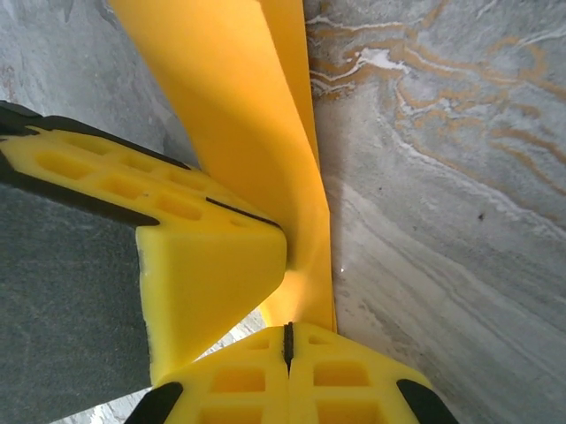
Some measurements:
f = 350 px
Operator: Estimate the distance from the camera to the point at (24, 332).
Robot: 6.1 centimeters
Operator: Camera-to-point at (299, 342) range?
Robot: 7.9 centimeters
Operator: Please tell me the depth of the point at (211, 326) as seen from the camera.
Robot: 7.4 centimeters
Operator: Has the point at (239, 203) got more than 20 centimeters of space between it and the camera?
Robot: no
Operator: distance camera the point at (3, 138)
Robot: 6.9 centimeters
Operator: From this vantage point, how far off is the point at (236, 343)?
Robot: 8.0 centimeters
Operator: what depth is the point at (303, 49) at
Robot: 8.0 centimeters
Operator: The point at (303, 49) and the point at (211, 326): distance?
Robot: 6.6 centimeters
